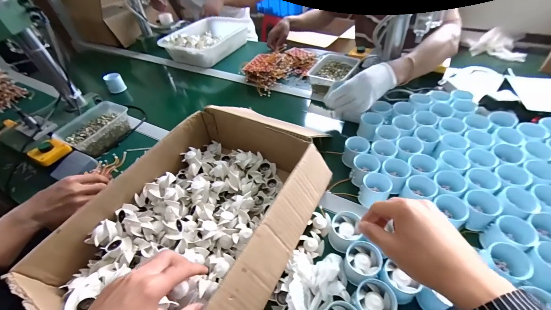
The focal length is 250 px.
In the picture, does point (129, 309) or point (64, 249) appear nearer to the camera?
point (129, 309)

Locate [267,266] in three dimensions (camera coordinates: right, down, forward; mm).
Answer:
(-12, 155, 346)

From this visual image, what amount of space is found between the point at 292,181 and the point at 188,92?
1176 millimetres

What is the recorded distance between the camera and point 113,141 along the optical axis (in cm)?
70.8

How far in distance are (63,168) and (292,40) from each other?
1786 mm

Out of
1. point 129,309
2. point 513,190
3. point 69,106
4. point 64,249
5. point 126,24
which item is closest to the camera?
point 129,309

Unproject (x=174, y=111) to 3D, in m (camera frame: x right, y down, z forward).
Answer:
(-0.537, -0.231, 1.325)

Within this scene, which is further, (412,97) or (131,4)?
(131,4)

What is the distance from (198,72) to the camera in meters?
1.02

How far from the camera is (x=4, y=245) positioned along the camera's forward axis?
0.43m

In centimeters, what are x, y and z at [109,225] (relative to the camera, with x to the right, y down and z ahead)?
(-28.2, 11.9, 42.2)

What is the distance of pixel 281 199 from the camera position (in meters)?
0.38

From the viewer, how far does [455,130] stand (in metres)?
0.57

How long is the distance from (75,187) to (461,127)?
32.77 inches

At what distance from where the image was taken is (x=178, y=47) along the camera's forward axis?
96.3cm

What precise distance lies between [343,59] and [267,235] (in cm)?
72.6

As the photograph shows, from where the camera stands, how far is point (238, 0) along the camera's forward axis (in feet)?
4.32

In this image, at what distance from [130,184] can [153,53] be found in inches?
39.33

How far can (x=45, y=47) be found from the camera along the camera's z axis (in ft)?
2.14

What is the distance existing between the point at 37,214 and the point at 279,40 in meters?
0.95

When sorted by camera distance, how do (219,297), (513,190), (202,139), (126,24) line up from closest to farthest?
1. (219,297)
2. (513,190)
3. (202,139)
4. (126,24)

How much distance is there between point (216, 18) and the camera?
4.094 ft

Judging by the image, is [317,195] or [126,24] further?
[126,24]
